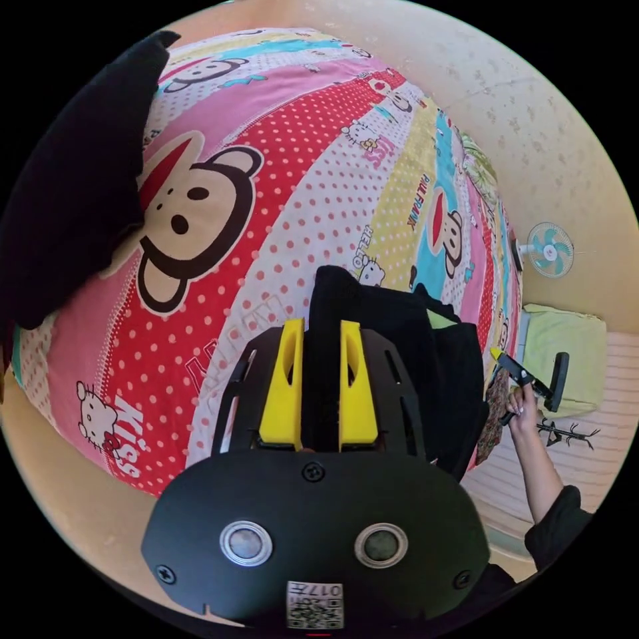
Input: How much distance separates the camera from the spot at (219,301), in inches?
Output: 6.7 inches
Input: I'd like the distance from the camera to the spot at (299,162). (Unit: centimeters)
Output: 19.4 centimeters
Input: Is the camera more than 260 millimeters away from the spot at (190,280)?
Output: Nope
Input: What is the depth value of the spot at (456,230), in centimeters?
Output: 39.4 centimeters
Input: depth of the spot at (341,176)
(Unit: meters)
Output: 0.226 meters
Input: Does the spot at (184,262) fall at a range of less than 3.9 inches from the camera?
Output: Nope
